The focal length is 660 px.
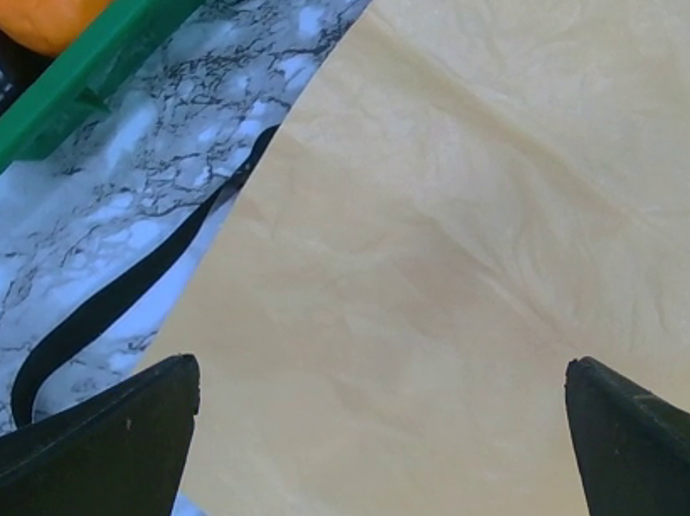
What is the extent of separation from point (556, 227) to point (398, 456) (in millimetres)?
136

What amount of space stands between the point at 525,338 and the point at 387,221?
0.09 m

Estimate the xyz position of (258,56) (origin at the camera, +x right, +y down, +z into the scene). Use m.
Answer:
(-0.041, -0.098, 0.329)

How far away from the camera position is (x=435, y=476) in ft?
1.05

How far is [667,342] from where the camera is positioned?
307mm

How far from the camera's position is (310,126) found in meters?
0.31

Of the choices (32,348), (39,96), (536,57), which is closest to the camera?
(39,96)

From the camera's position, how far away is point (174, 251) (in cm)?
34.2

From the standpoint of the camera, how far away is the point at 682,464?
0.08 metres

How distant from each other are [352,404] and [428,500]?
61 mm

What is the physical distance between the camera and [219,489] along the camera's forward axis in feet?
1.13

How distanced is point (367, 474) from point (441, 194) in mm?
144

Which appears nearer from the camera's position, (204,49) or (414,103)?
(414,103)

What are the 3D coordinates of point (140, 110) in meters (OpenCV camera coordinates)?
(-0.100, -0.073, 0.339)

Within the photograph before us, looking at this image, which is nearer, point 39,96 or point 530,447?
point 39,96

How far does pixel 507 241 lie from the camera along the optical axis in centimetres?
31.0

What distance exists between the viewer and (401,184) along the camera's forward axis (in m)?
0.31

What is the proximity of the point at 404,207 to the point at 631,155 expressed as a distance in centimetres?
11.0

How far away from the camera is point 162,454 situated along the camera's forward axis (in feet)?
0.43

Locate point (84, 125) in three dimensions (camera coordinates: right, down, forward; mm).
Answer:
(-129, -66, 343)

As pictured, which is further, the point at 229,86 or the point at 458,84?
the point at 229,86

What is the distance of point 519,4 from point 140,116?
0.627 feet

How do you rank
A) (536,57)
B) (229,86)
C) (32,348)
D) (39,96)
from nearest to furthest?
(39,96) < (536,57) < (229,86) < (32,348)
